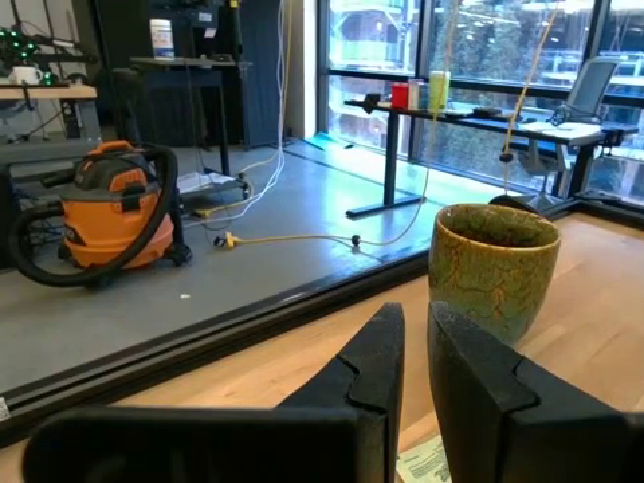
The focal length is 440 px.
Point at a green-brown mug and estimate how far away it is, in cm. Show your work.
Location: (506, 270)
Edges: (429, 255), (548, 285)
Size in the image = sqrt((548 - 429)^2 + (285 - 255)^2) = 123 px
Real size: about 9.4 cm
Distance = focal length * real size / size in the image = 440 * 9.4 / 123 = 33.6 cm
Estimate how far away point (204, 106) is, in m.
3.582
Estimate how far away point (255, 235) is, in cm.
289.7
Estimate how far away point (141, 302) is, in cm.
206.4
